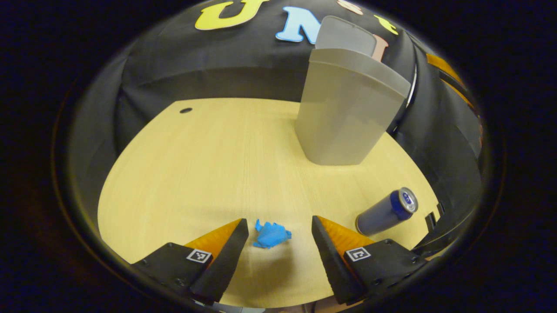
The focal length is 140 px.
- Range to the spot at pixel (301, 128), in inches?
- I'd estimate 14.2 in.
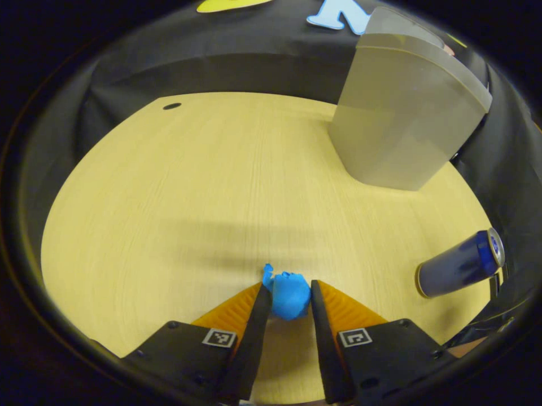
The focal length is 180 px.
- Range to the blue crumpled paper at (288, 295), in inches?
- I'd estimate 4.5 in.
